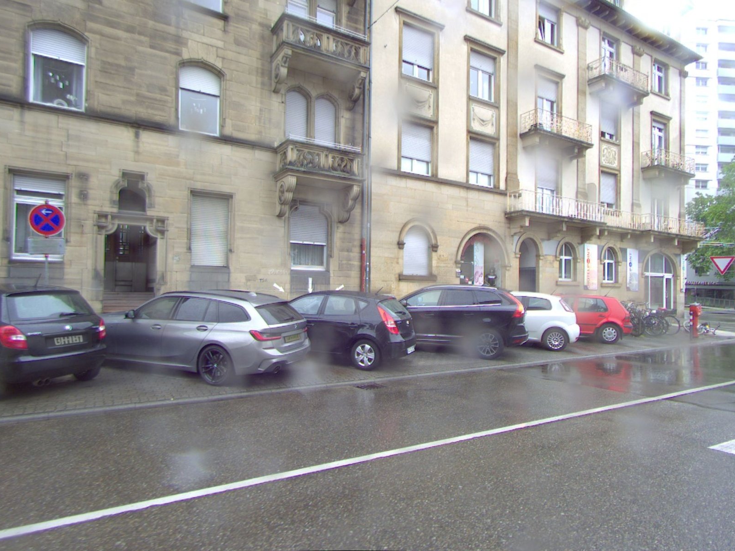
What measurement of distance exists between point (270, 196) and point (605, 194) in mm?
18987

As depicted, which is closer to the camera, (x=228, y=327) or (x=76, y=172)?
(x=228, y=327)

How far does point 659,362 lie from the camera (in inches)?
655

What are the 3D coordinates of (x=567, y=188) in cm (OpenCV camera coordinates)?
(984, -414, 2266)

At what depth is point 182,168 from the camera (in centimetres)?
1281

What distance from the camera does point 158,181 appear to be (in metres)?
12.5

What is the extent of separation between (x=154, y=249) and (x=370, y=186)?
7531 millimetres

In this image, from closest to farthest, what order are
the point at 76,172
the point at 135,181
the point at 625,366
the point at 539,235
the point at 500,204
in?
the point at 76,172
the point at 135,181
the point at 625,366
the point at 500,204
the point at 539,235

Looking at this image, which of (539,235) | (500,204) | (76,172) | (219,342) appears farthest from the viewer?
(539,235)

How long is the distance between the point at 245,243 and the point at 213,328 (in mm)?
6809

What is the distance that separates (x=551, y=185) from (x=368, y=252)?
11262 millimetres

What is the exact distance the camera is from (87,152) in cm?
1158

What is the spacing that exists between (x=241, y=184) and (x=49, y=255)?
17.6ft

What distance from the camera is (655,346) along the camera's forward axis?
1666cm

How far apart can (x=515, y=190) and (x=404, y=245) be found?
6.39m

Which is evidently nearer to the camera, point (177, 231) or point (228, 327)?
point (228, 327)

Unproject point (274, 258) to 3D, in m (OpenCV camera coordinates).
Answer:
(-2.96, -0.53, 14.26)

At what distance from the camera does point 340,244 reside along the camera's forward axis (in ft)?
51.2

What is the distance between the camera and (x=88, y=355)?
6.57 m

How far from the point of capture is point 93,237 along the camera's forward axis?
11644 millimetres

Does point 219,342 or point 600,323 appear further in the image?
point 600,323

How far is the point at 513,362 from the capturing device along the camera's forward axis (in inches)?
410

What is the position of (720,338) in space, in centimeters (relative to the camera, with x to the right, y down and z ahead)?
(1200, 208, 1577)
